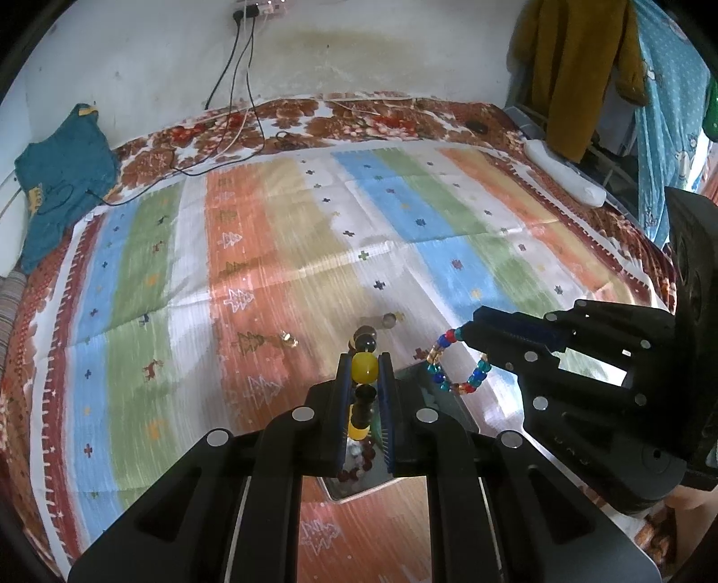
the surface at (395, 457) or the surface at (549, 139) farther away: surface at (549, 139)
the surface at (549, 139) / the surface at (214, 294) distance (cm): 122.9
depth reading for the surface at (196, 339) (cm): 29.6
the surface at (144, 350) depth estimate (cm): 27.1
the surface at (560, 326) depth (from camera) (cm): 12.5
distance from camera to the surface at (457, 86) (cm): 90.7
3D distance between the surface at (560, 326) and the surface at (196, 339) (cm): 36.3
